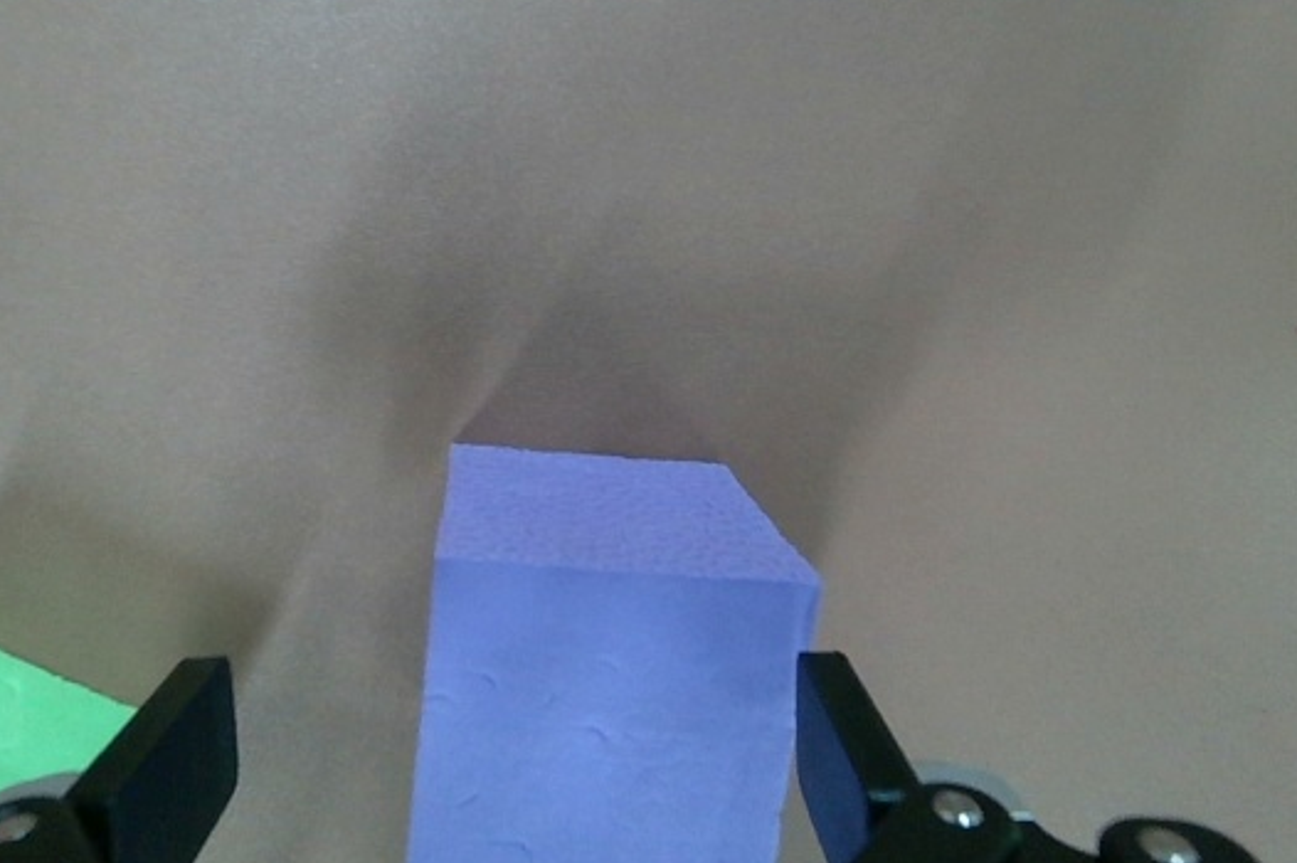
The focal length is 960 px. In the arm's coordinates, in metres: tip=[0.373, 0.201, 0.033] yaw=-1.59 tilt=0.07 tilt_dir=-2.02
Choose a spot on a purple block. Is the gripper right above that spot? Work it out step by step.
Purple block: pixel (607, 676)
Going straight down, the gripper lands at: (515, 669)
Gap right in the image ≈ 0.014 m
Gap up in the image ≈ 0.010 m
Image right, in the arm's axes = (cos(yaw), sin(yaw)) = (cos(-1.59), sin(-1.59)) = (-0.019, -1.000)
Image up, in the arm's axes = (-sin(yaw), cos(yaw)) = (1.000, -0.019)
Move = gap right * image right + gap up * image up = 0.014 * (-0.019, -1.000) + 0.010 * (1.000, -0.019) = (0.010, -0.014) m
Goal = tip + move = (0.373, 0.201) + (0.010, -0.014) = (0.383, 0.187) m
Length of the move = sqrt(0.010^2 + (-0.014)^2) = 0.017 m
Lined up (within 0.02 m)? 0.017 < 0.02, so yes
